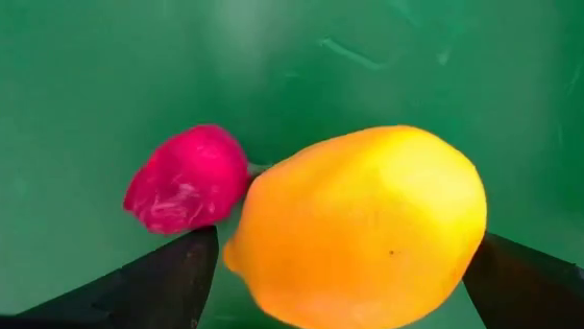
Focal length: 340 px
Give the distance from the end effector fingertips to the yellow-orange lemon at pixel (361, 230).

3.5 centimeters

